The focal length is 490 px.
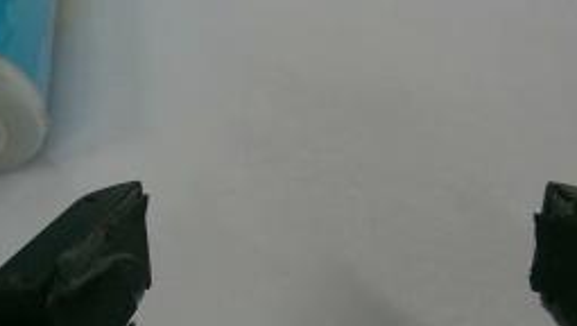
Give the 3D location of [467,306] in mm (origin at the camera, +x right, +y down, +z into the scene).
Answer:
(52, 42, 140)

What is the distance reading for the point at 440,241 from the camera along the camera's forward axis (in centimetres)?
15.2

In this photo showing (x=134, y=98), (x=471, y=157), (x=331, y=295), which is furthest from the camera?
(x=134, y=98)

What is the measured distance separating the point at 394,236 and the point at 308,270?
2.9cm

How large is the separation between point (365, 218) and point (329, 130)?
0.038m

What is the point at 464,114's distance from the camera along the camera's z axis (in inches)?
7.09

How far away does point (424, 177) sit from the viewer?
165mm

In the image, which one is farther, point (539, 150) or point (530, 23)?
point (530, 23)

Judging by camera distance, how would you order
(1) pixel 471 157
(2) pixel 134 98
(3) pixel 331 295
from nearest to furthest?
(3) pixel 331 295, (1) pixel 471 157, (2) pixel 134 98

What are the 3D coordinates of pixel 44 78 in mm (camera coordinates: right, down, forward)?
(-76, -26, 156)

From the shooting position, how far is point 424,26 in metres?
0.208

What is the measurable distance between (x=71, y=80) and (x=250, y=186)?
8.9 cm

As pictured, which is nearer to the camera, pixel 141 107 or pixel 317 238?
pixel 317 238

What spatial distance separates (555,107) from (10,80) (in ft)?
0.595

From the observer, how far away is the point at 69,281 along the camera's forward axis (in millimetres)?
67

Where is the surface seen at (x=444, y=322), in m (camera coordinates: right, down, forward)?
(0.045, 0.046, 0.138)

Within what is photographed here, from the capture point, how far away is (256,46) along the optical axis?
8.05 inches

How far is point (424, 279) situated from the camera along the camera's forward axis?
0.146m

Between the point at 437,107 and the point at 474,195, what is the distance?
3.9 centimetres

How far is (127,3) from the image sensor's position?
0.223m

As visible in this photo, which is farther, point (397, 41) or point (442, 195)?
point (397, 41)

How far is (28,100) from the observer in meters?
0.144

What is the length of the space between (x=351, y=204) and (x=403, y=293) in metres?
0.033
